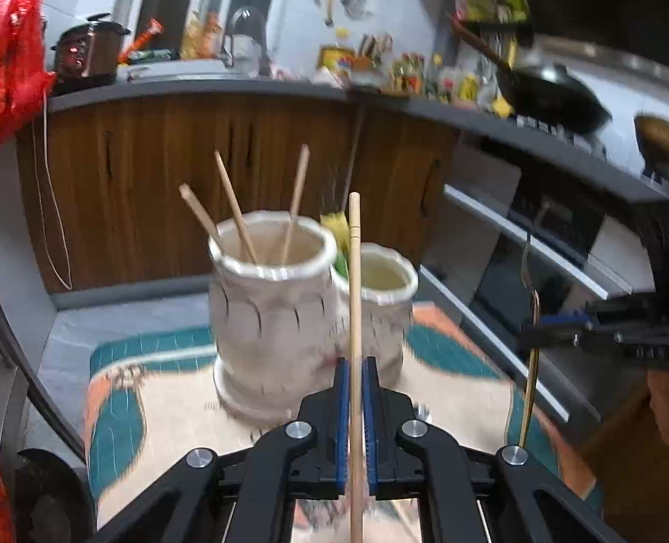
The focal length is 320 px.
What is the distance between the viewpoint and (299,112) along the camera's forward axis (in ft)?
3.091

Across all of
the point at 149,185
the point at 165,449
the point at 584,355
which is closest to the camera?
the point at 165,449

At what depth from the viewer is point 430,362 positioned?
0.338 meters

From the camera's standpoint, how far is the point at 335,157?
1.080m

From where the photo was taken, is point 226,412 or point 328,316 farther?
point 226,412

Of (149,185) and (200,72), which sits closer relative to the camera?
(149,185)

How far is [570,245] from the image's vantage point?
1.419ft

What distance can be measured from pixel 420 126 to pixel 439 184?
0.585ft

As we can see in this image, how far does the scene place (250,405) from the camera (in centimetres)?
23.7

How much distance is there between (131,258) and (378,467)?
1156 mm

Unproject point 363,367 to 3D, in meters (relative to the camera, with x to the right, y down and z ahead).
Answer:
(0.011, 0.037, 0.117)

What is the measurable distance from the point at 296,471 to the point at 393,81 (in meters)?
1.461

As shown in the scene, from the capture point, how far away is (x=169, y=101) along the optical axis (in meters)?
0.754

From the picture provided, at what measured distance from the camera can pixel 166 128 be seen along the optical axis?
794mm

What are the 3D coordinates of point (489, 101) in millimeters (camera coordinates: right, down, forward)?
(636, -733, 1088)

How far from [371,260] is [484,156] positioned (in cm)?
47.0

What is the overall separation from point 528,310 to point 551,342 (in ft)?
1.387

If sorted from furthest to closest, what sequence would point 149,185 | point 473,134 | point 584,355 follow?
1. point 149,185
2. point 473,134
3. point 584,355

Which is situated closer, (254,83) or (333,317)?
(333,317)

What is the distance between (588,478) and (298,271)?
360 millimetres

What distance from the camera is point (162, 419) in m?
0.222

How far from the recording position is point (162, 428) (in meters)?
0.215

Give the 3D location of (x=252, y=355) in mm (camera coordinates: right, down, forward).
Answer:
(-55, 55, 199)
